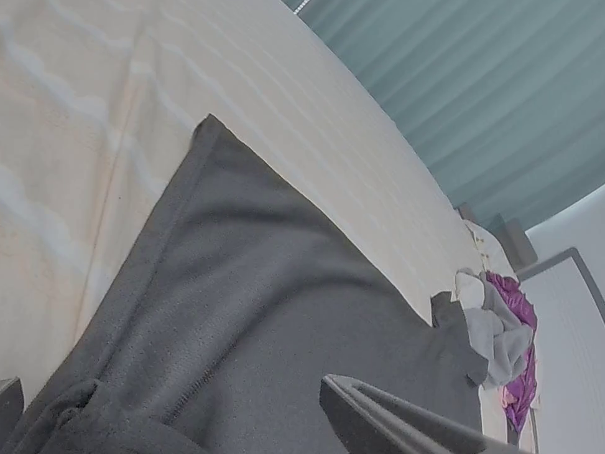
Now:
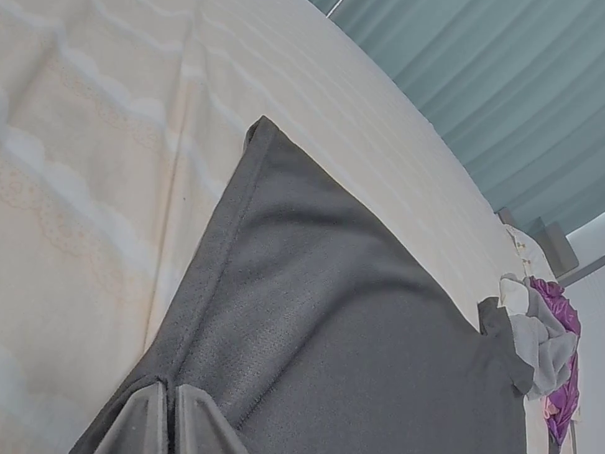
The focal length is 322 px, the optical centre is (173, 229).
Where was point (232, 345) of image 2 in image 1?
[161, 343]
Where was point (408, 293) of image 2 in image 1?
[354, 288]
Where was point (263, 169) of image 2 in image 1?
[206, 167]
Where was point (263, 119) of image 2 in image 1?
[210, 117]
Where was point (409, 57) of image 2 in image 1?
[376, 54]
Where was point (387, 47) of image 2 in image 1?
[355, 44]
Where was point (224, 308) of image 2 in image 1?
[156, 306]
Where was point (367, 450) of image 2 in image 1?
[307, 444]
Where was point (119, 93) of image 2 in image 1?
[63, 90]
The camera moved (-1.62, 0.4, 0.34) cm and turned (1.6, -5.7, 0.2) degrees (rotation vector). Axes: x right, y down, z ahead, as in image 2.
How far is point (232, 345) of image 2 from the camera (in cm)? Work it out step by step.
Match in image 1: (161, 343)
Lens distortion: small
Without the rotation = (161, 343) rotated by (-1.6, 5.7, -0.2) degrees = (194, 353)
Shift in x = 194 − 232 = -38 px
Pixels from centre = 194 − 173 = 21 px
Depth = (focal length × move right − pixels from centre × move ahead) ÷ shift = (322 × (-1.62) − 21 × 0.34) ÷ (-38) = (-521.64 − 7.14) ÷ (-38) = -528.78 ÷ (-38) = 13.9 cm
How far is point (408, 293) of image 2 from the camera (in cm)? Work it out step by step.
Match in image 1: (354, 288)
Lens distortion: too large to triangulate
Depth ≈ 22.9 cm
